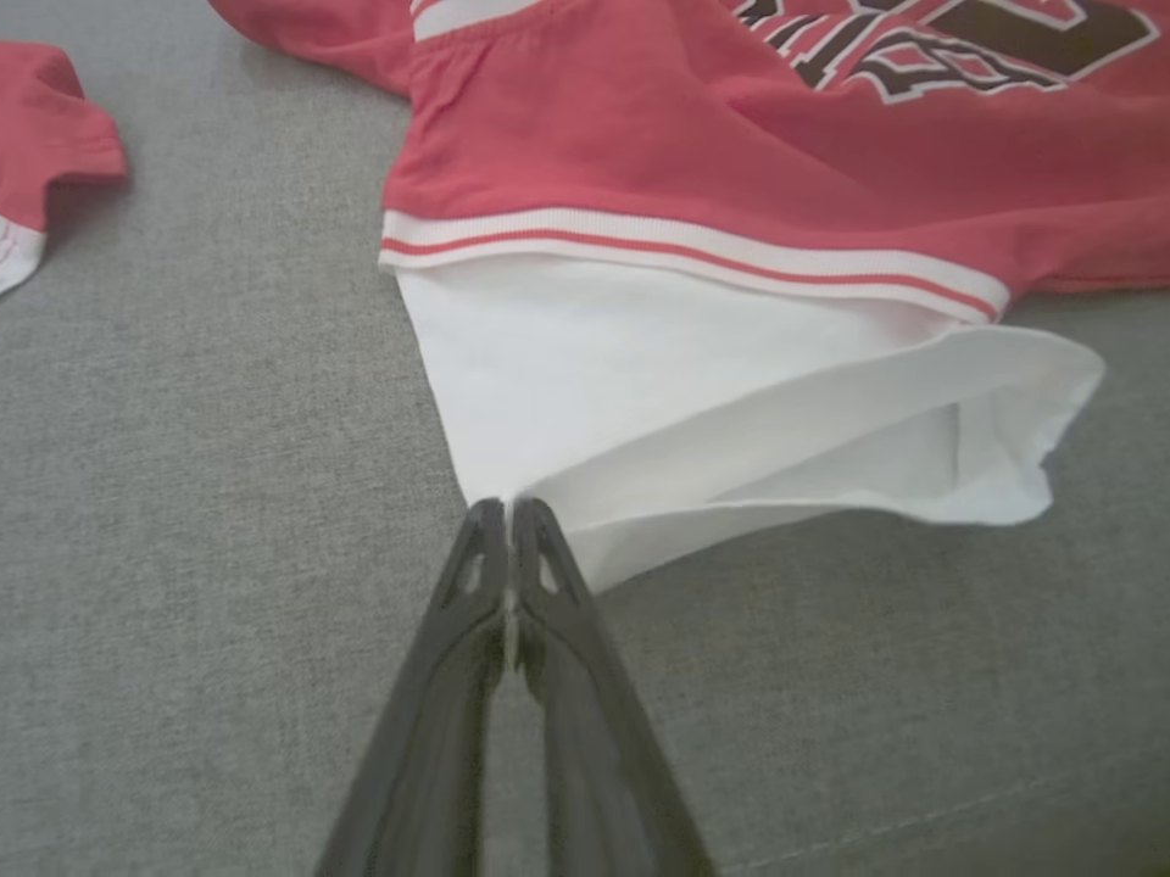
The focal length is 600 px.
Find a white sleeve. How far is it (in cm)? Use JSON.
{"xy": [703, 402], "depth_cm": 14.2}
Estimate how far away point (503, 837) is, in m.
0.112
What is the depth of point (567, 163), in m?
0.164
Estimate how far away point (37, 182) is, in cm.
16.2
